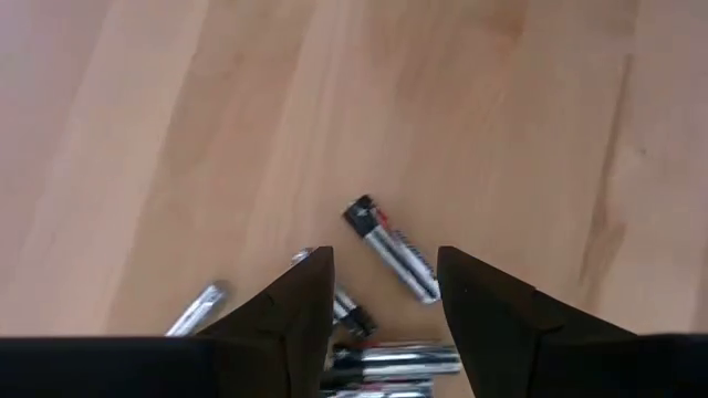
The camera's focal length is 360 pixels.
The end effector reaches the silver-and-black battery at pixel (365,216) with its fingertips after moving 0.7 cm left, 0.1 cm up and 3.8 cm forward.
